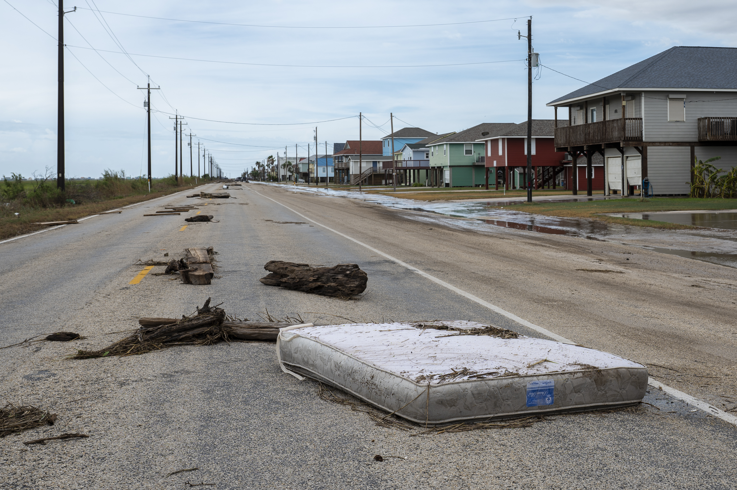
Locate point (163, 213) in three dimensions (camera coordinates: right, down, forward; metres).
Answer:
(-8.26, -1.25, 25.45)

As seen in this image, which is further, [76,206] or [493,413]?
[76,206]

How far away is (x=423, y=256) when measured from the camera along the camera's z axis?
12.5 m

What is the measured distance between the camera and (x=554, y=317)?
6945 mm

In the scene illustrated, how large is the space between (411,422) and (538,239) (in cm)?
1327

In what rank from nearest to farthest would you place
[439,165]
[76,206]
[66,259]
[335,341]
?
[335,341] < [66,259] < [76,206] < [439,165]

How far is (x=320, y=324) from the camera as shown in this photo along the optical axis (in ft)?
20.5

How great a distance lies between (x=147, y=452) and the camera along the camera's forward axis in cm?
349

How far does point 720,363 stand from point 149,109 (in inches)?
2582

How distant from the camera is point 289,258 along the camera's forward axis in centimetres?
1188

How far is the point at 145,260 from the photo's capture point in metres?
11.5

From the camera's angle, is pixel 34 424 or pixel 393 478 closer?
pixel 393 478

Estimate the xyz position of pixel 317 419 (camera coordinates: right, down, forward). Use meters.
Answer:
(-0.32, 1.10, 3.99)

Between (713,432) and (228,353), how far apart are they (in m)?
3.72

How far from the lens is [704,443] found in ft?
11.8

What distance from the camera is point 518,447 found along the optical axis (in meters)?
3.56

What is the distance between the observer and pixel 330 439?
367 cm

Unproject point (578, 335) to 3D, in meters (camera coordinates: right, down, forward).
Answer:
(2.04, 0.88, 6.12)

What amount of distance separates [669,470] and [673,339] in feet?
10.3

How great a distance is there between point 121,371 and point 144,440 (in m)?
1.47

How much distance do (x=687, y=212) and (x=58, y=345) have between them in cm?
2443

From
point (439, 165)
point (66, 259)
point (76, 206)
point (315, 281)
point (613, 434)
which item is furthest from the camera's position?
point (439, 165)

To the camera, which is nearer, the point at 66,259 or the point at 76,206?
the point at 66,259
